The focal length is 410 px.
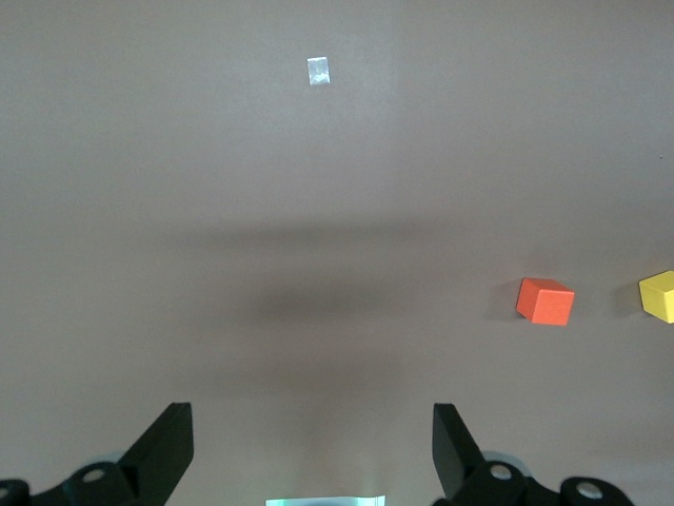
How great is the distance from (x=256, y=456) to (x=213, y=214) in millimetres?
384

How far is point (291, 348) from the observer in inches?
23.04

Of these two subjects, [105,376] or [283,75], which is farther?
[105,376]

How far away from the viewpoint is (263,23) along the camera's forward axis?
470mm

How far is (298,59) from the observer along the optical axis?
0.482 metres

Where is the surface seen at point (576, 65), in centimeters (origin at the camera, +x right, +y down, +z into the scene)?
(29.3, -23.8, 50.2)

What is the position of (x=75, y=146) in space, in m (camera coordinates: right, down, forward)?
(-0.324, -0.137, 0.495)

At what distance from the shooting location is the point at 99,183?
1.669 feet

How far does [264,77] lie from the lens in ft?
1.594

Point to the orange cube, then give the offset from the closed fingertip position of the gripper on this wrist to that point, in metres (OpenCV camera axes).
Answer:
[544, 302], offset (0.281, -0.004, 0.372)

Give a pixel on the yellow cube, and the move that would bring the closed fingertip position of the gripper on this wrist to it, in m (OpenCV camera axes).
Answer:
(658,295), offset (0.452, -0.010, 0.397)

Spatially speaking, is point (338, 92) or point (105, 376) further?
point (105, 376)

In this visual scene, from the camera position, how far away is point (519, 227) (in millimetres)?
555

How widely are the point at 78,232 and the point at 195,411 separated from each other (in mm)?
301

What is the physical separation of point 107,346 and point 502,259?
0.566 meters

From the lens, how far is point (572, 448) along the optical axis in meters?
0.664

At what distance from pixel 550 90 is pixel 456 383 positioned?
42.4 cm

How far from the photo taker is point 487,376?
0.617 meters

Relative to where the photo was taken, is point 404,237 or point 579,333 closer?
point 404,237
